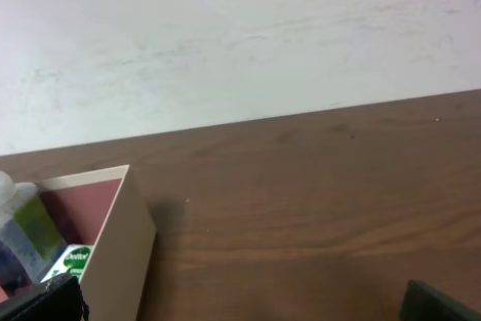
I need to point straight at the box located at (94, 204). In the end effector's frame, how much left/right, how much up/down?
16.1cm to the left; 10.5cm down

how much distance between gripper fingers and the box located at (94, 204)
32.0cm

